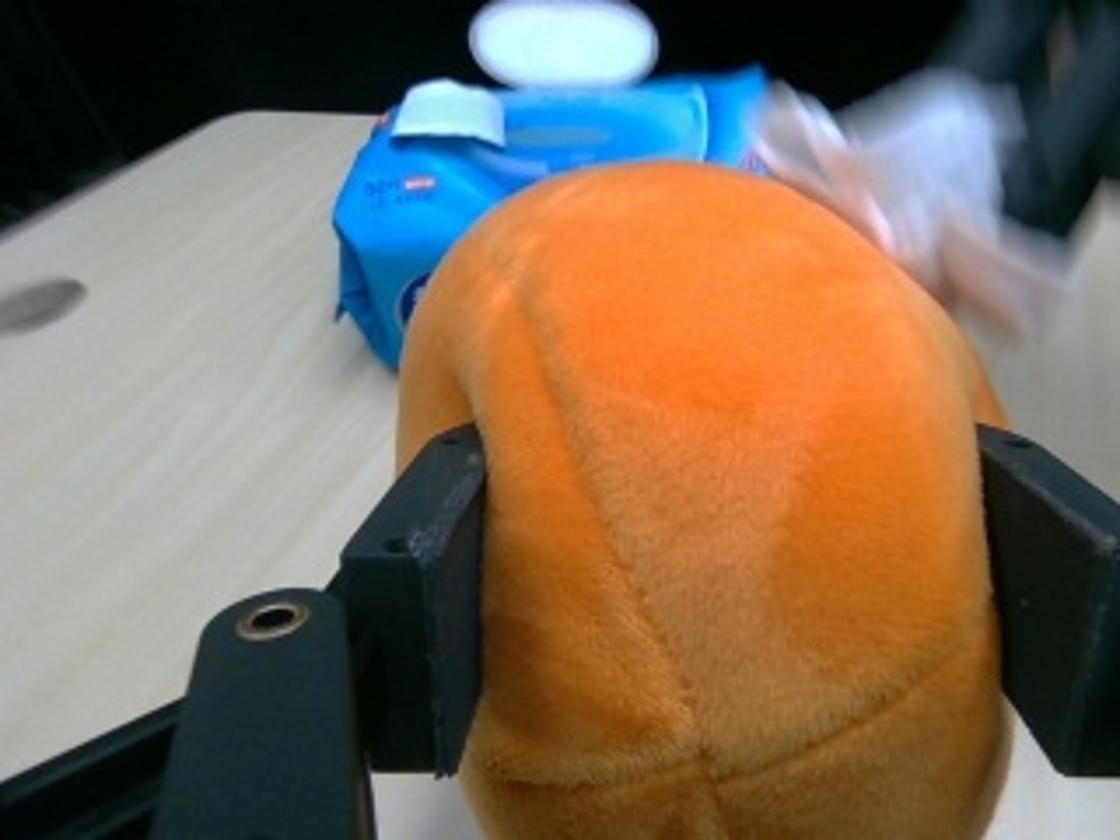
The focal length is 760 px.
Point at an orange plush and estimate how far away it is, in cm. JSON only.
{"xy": [715, 383], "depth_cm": 7.8}
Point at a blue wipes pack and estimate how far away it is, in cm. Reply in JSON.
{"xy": [463, 145], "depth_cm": 29.3}
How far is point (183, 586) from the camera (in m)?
0.239
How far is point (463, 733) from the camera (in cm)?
7.5
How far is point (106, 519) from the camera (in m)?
0.263
